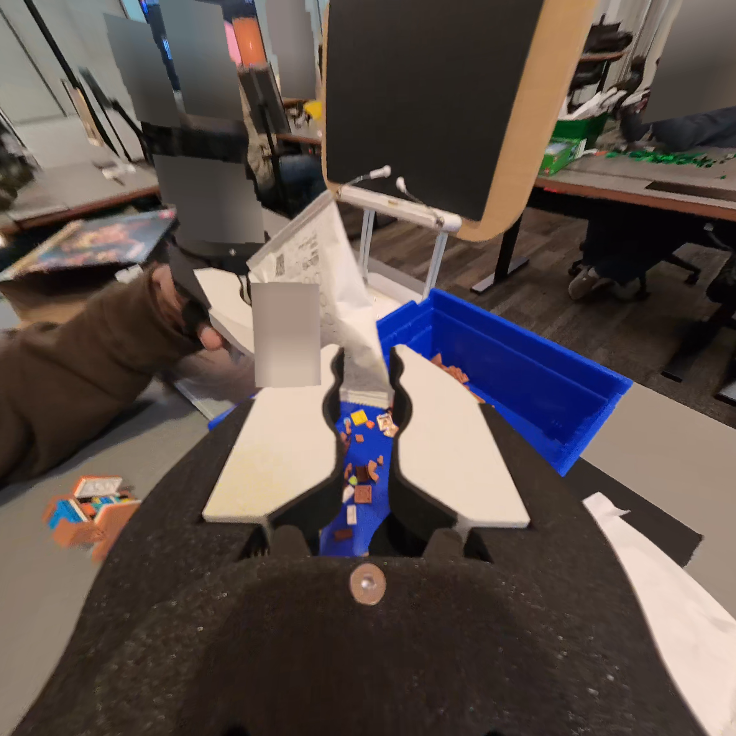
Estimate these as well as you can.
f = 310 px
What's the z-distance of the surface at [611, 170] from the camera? 49.7 inches
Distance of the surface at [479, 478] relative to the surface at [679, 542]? 12.6 inches
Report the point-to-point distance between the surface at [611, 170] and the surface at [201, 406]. 67.7 inches
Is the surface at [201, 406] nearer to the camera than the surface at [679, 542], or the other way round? The surface at [679, 542]
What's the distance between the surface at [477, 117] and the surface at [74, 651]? 16.3 inches
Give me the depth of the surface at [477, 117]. 12.0 inches
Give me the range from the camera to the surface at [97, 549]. 10.4 inches
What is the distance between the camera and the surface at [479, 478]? 2.8 inches
